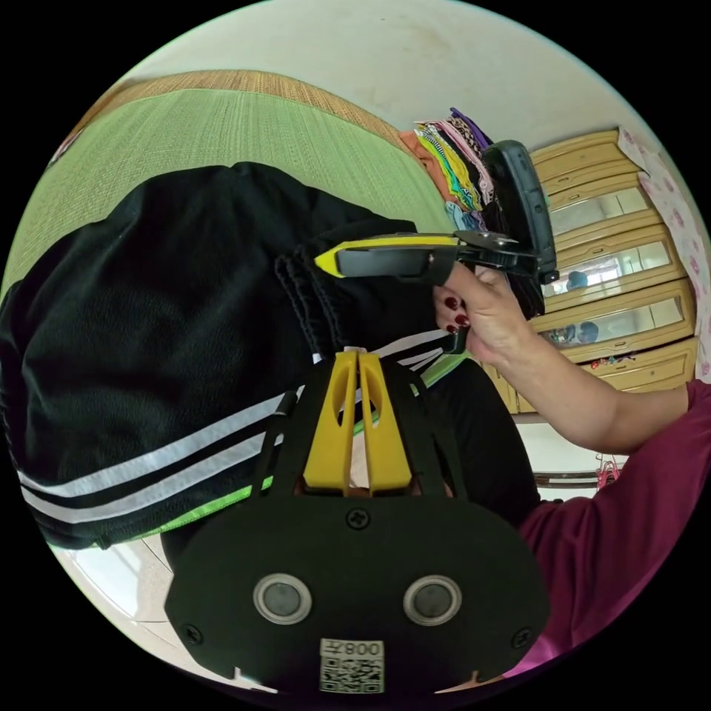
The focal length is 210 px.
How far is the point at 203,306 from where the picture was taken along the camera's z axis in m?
0.232

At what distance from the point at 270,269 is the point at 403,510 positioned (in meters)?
0.345

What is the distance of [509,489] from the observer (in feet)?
1.467

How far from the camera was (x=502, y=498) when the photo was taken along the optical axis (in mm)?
436

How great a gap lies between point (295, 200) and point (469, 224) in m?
1.057

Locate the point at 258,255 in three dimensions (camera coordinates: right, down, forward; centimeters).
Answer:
(-15.6, -17.0, 28.3)

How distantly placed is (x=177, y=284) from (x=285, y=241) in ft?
0.624

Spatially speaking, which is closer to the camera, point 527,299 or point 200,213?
point 200,213

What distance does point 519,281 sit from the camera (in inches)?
33.08

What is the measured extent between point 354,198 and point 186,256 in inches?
18.96

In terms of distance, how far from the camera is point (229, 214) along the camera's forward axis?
24.3 cm

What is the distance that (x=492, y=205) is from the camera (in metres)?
0.738

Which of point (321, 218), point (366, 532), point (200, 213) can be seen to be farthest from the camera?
point (321, 218)

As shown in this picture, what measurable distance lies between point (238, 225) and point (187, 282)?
0.125 m

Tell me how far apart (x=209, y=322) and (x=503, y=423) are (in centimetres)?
81.3

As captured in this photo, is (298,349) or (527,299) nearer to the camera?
(298,349)

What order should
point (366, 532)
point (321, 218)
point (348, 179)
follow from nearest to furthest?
point (366, 532) < point (321, 218) < point (348, 179)

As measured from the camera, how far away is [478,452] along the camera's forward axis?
0.545 meters

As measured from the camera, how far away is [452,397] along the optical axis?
0.645 metres

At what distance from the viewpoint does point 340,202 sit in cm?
36.4

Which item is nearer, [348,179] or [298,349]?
[298,349]

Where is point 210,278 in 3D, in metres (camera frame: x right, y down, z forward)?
(-0.206, -0.120, 0.236)

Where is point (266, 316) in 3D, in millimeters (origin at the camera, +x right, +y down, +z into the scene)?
(-135, -71, 292)
